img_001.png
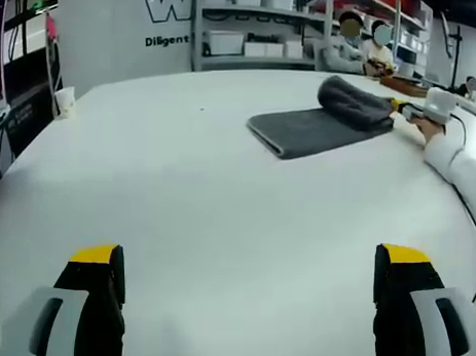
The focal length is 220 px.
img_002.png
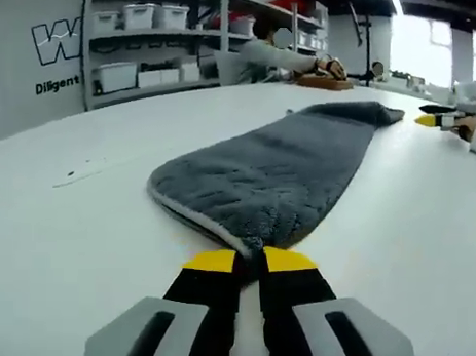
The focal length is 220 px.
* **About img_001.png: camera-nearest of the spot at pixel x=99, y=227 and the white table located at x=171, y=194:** The spot at pixel x=99, y=227
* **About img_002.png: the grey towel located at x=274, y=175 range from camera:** 0.197 metres
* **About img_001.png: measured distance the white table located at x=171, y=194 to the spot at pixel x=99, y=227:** 0.102 metres
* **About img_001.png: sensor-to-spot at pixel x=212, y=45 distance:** 1.989 metres
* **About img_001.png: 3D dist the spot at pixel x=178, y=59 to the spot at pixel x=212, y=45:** 0.553 metres
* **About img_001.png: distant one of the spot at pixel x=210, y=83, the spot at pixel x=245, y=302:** The spot at pixel x=210, y=83
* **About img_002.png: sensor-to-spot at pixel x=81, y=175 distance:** 0.224 metres
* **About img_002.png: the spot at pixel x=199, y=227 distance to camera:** 0.152 metres
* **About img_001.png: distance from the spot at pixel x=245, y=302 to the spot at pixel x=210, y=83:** 0.754 metres
